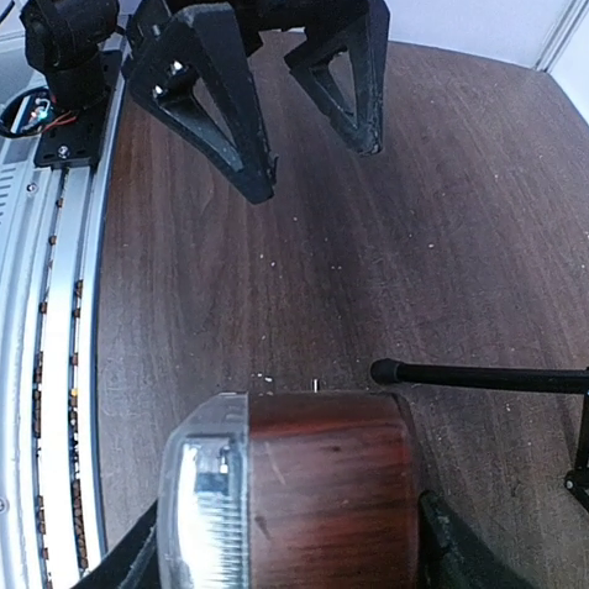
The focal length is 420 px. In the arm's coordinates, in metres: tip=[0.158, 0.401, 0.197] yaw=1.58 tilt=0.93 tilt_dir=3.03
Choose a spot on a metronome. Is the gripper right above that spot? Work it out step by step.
Metronome: at (305, 492)
Where the gripper would land: (299, 514)
Gap right in the picture ≈ -0.004 m
Gap up in the picture ≈ 0.004 m
Picture right, in the arm's axes = (cos(yaw), sin(yaw)) = (cos(1.58), sin(1.58)) = (-0.009, 1.000)
Picture up, in the arm's axes = (-sin(yaw), cos(yaw)) = (-1.000, -0.009)
Move = gap right × picture right + gap up × picture up = -0.004 × (-0.009, 1.000) + 0.004 × (-1.000, -0.009) = (-0.004, -0.004) m
New position = tip + move = (0.158, 0.401) + (-0.004, -0.004) = (0.154, 0.397) m
Distance to move = √((-0.004)² + (-0.004)²) = 0.006 m
Lined up (within 0.02 m)? 0.006 < 0.02, so yes
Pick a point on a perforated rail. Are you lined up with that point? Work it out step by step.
Perforated rail: at (16, 368)
Where the gripper would land: (299, 514)
Gap right in the picture ≈ -0.186 m
Gap up in the picture ≈ 0.083 m
Picture right, in the arm's axes = (cos(yaw), sin(yaw)) = (cos(1.58), sin(1.58)) = (-0.009, 1.000)
Picture up, in the arm's axes = (-sin(yaw), cos(yaw)) = (-1.000, -0.009)
Move = gap right × picture right + gap up × picture up = -0.186 × (-0.009, 1.000) + 0.083 × (-1.000, -0.009) = (-0.081, -0.187) m
New position = tip + move = (0.158, 0.401) + (-0.081, -0.187) = (0.077, 0.214) m
Distance to move = √((-0.081)² + (-0.187)²) = 0.204 m
Lined up (within 0.02 m)? 0.204 ≥ 0.02, so no
